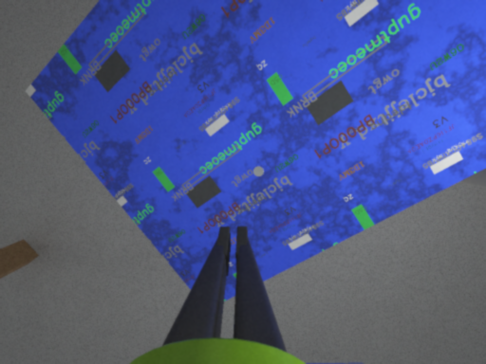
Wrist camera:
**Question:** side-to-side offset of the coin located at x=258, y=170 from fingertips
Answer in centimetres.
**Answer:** 3.9 right

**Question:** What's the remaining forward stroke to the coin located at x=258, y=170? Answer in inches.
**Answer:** 9.9

